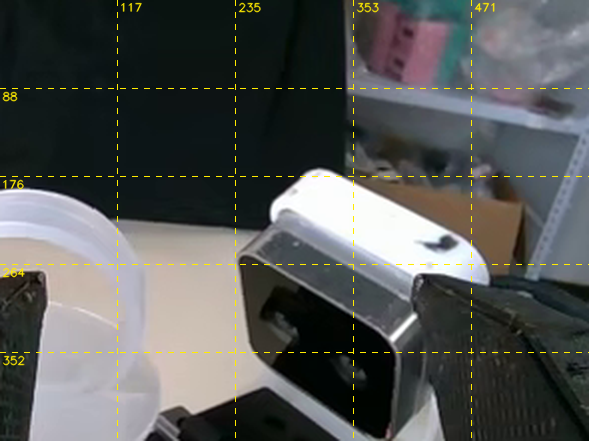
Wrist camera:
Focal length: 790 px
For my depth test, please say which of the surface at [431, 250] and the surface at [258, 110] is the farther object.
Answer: surface at [258, 110]
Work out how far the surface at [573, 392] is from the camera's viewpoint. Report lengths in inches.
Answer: 3.0
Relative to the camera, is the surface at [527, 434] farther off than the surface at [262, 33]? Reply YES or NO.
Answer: NO
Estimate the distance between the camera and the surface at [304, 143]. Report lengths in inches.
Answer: 30.0
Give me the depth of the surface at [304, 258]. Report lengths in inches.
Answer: 6.7
